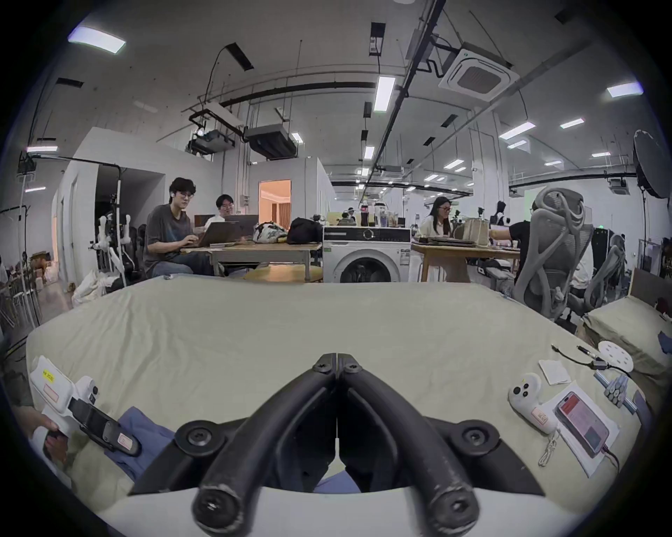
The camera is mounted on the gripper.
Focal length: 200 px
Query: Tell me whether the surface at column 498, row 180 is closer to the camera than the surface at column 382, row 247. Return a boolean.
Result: false
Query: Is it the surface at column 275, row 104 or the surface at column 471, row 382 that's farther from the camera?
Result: the surface at column 275, row 104
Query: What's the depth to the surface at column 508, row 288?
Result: approximately 0.8 m
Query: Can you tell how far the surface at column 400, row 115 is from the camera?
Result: approximately 5.5 m
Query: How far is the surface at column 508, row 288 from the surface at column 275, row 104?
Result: approximately 7.2 m
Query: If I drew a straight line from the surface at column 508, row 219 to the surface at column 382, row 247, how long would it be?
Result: approximately 3.4 m
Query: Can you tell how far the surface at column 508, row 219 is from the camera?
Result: approximately 2.8 m
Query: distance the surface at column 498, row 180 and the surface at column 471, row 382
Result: approximately 7.0 m
